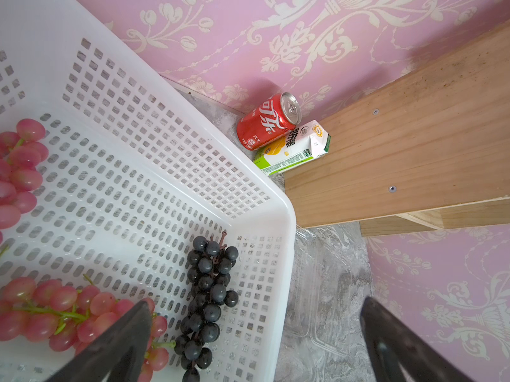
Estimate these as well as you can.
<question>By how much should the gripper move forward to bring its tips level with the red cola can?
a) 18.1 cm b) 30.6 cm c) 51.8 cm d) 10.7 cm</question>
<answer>b</answer>
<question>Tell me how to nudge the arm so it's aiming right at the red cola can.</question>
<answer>1.3 cm right, 1.3 cm up</answer>
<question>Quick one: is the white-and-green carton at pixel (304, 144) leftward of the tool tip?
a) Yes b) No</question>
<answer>b</answer>
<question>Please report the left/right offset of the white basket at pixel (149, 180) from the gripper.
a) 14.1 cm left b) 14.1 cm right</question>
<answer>a</answer>
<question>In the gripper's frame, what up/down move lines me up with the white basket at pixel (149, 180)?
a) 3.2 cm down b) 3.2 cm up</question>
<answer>a</answer>
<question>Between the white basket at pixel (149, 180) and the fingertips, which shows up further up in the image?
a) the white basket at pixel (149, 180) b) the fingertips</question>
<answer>a</answer>
